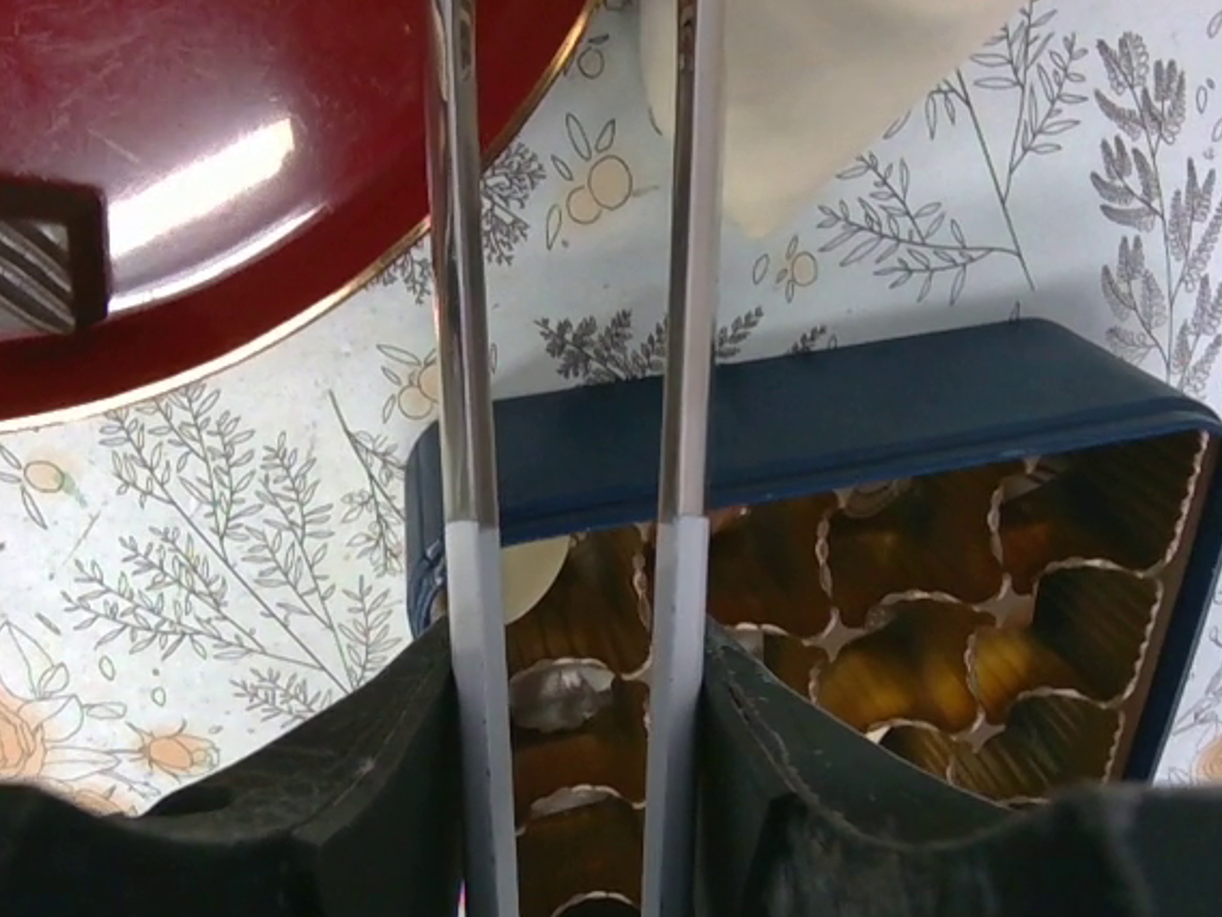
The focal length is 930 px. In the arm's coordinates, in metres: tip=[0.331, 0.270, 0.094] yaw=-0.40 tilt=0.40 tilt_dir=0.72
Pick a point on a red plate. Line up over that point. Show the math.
Red plate: pixel (216, 97)
Where the gripper would land: (545, 508)
Offset right in the picture ~ -0.055 m
Offset up in the picture ~ 0.071 m
Picture right, in the arm's axes = (cos(yaw), sin(yaw)) = (cos(-0.40), sin(-0.40)) = (0.921, -0.389)
Picture up, in the arm's axes = (-sin(yaw), cos(yaw)) = (0.389, 0.921)
Move = offset right * picture right + offset up * picture up = -0.055 * (0.921, -0.389) + 0.071 * (0.389, 0.921) = (-0.023, 0.087) m
Target = tip + move = (0.331, 0.270) + (-0.023, 0.087) = (0.308, 0.357) m
Length of the move = sqrt((-0.023)**2 + 0.087**2) = 0.090 m
Lined up before moving (within 0.02 m)? 0.090 >= 0.02, so no
